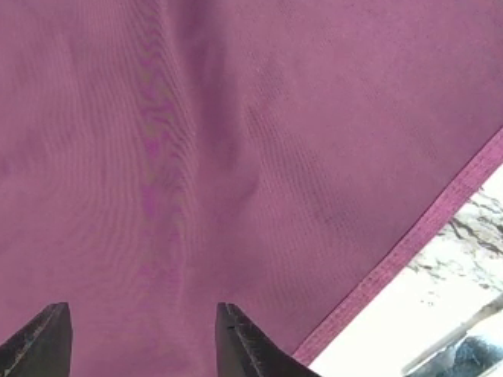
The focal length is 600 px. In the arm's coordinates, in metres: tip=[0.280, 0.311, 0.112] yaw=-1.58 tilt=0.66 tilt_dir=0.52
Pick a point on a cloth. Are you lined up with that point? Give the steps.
Cloth: at (139, 96)
Going straight down, the gripper lands at: (239, 217)
Offset right in the picture ≈ -0.040 m
Offset up in the picture ≈ 0.045 m
Picture right, in the arm's axes = (cos(yaw), sin(yaw)) = (cos(-1.58), sin(-1.58)) = (-0.009, -1.000)
Picture up, in the arm's axes = (-sin(yaw), cos(yaw)) = (1.000, -0.009)
Move = offset right * picture right + offset up * picture up = -0.040 * (-0.009, -1.000) + 0.045 * (1.000, -0.009) = (0.045, 0.040) m
New position = tip + move = (0.280, 0.311) + (0.045, 0.040) = (0.325, 0.351) m
Distance to move = sqrt(0.045^2 + 0.040^2) = 0.060 m
Lined up (within 0.02 m)? 0.060 >= 0.02, so no
